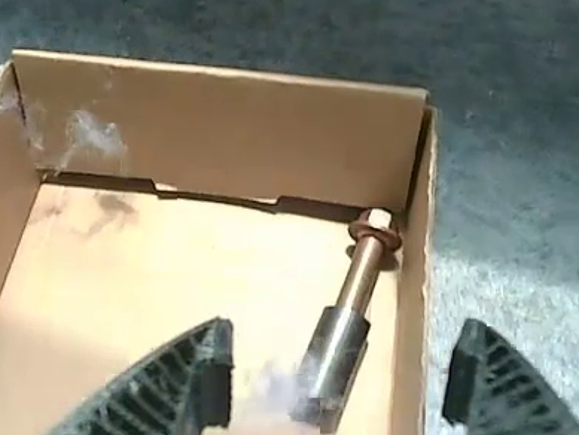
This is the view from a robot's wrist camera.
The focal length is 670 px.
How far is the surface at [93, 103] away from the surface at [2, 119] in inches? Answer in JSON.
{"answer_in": 1.3}

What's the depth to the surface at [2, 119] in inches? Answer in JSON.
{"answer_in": 9.5}

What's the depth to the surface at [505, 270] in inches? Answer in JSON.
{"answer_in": 10.0}

